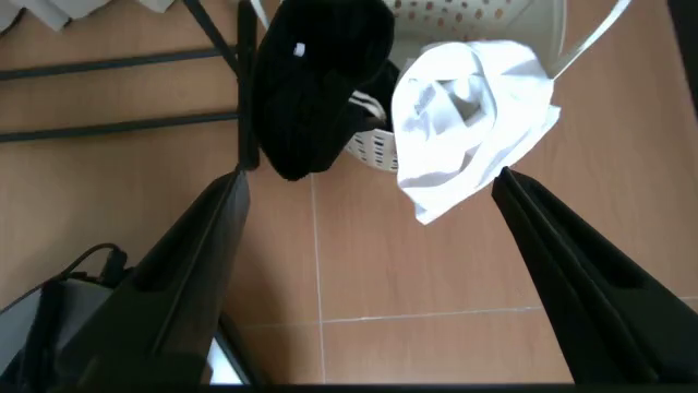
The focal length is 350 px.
Pixel x=25, y=271 has a depth from the camera of 0.79 metres.
The camera's distance to pixel x=365, y=62 comes out to 0.43 metres.
Judging by eye, pixel x=468, y=309 is 0.72 metres from the camera.
Relative to the camera, pixel x=357, y=312 sits at a depth of 0.73 metres.
Pixel x=485, y=163 appears at a camera distance of 0.44 metres.
Pixel x=164, y=75 is at a depth of 0.87 metres.
The vector from pixel x=25, y=271 to pixel x=392, y=332 has a length of 0.82 metres.
Pixel x=392, y=332 lies at roughly 0.72 metres from the camera.
